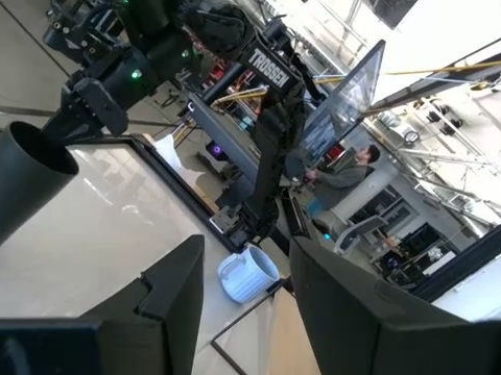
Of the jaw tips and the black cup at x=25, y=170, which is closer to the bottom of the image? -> The jaw tips.
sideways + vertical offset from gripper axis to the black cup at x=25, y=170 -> 7.1 inches left, 1.1 inches down.
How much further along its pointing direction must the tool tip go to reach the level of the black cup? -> About 7.4 inches.
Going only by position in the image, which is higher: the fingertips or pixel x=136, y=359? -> The fingertips.
